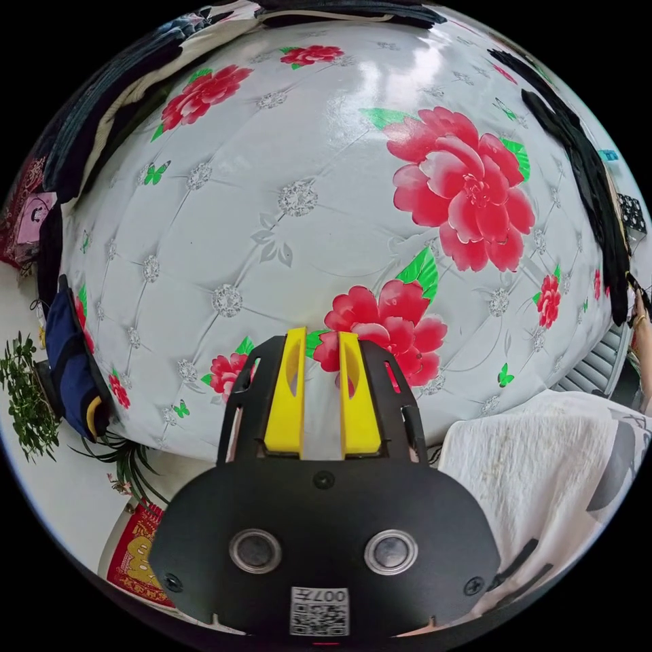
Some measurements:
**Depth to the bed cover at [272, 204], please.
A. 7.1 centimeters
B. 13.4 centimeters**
B

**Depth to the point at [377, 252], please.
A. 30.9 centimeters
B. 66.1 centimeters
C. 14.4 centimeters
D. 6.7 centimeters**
C

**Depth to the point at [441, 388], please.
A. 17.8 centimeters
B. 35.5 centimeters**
A

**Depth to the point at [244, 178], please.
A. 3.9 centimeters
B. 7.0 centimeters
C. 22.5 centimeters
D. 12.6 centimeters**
D

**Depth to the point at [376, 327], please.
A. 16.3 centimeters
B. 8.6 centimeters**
A

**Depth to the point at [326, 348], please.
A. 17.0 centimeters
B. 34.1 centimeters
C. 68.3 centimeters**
A

